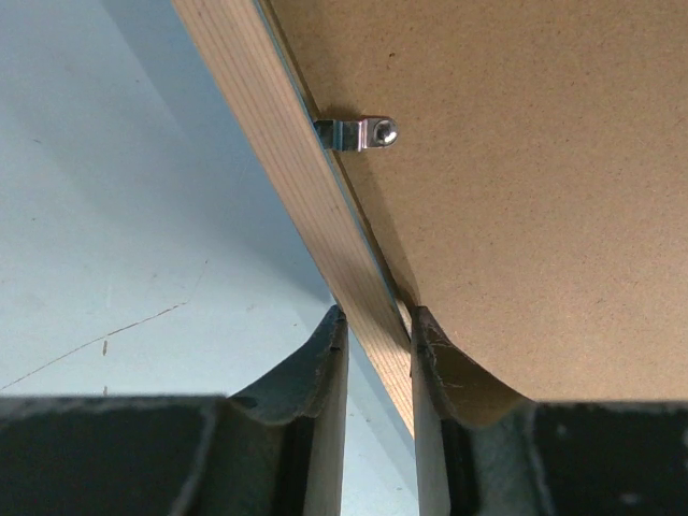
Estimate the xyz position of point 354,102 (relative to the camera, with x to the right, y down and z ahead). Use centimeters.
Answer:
(0.3, -4.2, 12.5)

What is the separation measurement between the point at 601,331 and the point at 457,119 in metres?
0.105

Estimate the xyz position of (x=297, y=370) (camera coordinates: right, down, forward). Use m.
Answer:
(-0.009, 0.023, 0.094)

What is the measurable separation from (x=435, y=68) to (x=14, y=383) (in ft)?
0.536

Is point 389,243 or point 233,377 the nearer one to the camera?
point 389,243

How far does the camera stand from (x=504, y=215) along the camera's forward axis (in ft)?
0.470

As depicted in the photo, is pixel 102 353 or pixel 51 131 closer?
pixel 51 131

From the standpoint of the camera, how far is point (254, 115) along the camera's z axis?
0.376 ft

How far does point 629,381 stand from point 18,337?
0.225 m

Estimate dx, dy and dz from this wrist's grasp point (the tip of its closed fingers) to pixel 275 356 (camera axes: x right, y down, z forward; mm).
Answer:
(-37, 15, 18)

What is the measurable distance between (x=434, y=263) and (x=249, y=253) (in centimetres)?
5.9

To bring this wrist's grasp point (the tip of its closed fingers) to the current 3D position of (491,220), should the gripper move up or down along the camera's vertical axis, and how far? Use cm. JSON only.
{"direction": "up", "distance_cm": 3.1}

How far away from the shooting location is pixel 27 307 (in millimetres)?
145

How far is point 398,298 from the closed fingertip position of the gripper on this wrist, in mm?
10

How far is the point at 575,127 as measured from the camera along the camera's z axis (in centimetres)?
13.0

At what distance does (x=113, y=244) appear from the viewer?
138 mm

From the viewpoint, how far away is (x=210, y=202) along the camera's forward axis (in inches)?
5.31

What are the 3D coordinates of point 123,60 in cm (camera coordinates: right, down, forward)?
(-5.2, -4.7, 11.4)

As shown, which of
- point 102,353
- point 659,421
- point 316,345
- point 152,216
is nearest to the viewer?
point 659,421

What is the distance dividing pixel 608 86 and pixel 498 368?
0.105 metres

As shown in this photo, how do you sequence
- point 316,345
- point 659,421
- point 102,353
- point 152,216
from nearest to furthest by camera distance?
point 659,421
point 316,345
point 152,216
point 102,353

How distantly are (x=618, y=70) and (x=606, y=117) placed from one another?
0.013 metres

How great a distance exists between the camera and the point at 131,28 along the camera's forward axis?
0.364 ft

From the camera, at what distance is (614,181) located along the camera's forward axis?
0.458 feet

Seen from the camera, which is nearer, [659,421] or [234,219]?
[659,421]

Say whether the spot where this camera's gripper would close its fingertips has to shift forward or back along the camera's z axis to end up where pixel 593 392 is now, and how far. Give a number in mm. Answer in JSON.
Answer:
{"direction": "forward", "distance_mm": 38}

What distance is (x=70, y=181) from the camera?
0.127m
